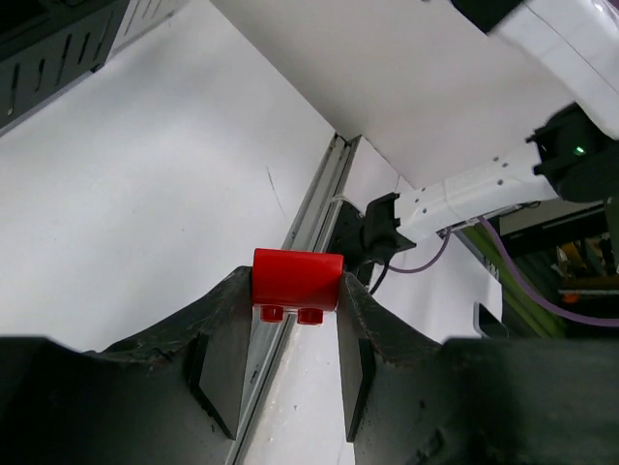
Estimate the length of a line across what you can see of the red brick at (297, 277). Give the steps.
True size ≈ 2.3 cm
Edge pixels: (295, 311), (299, 251)
Size in the image = √((299 − 295)² + (311 − 251)²) = 60 px
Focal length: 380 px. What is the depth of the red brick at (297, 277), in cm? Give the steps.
Distance = focal length × true size / size in the image = 380 × 2.3 / 60 = 14.6 cm
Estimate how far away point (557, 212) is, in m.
3.121
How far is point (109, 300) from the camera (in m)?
0.405
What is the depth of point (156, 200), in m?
0.479
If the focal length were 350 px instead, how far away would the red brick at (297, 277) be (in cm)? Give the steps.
Distance = focal length × true size / size in the image = 350 × 2.3 / 60 = 13.4 cm
